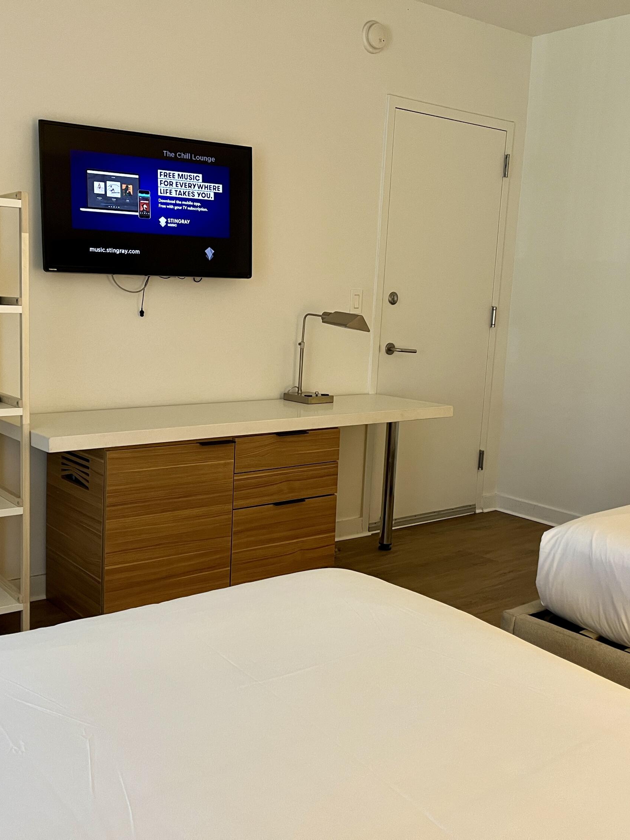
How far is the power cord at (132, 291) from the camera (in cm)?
328.7
